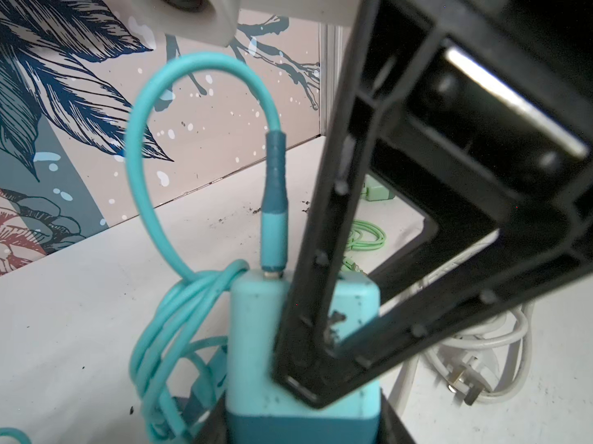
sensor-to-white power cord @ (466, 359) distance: 8.6 inches
